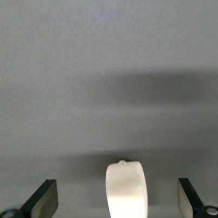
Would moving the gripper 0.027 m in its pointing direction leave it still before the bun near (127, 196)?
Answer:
no
